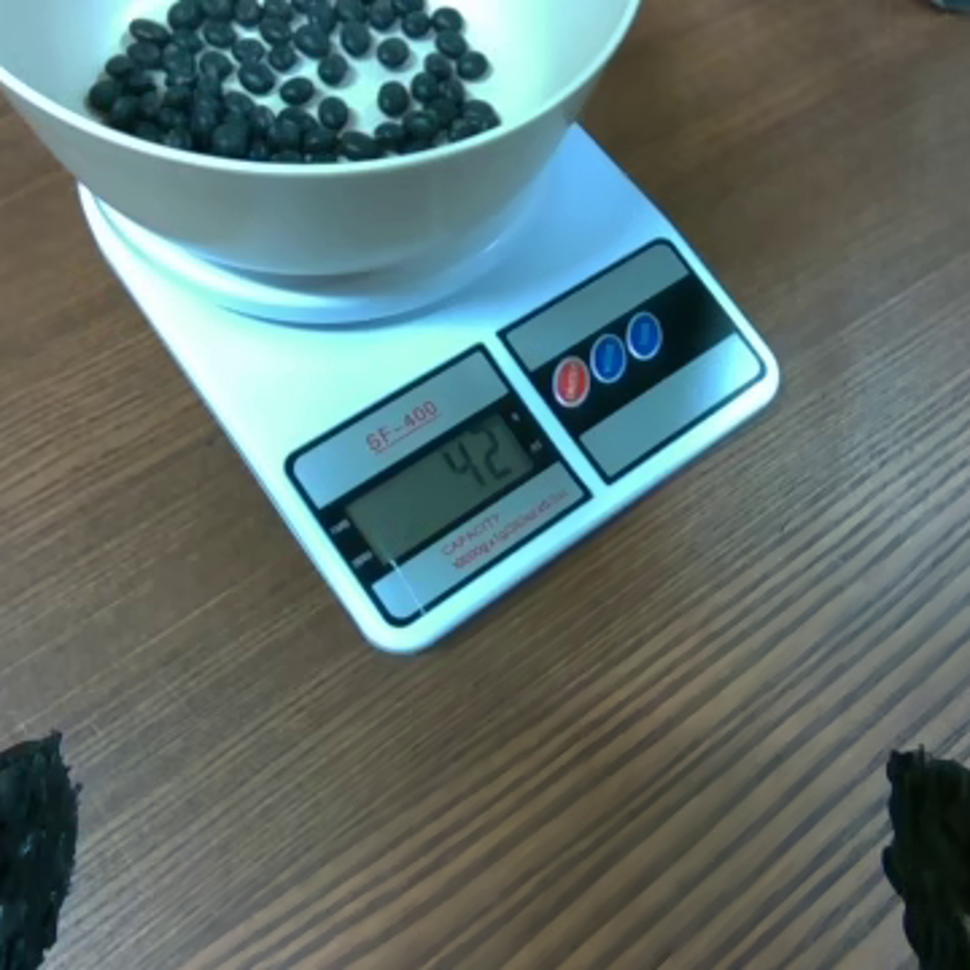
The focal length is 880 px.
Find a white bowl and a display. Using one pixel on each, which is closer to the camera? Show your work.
White bowl: pixel (297, 219), depth ≈ 18.7 cm
Display: pixel (472, 467), depth ≈ 24.4 cm
Depths: 18.7 < 24.4
Answer: white bowl
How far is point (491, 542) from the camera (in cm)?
23.9
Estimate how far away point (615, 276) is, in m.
0.270
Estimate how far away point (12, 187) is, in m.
0.282
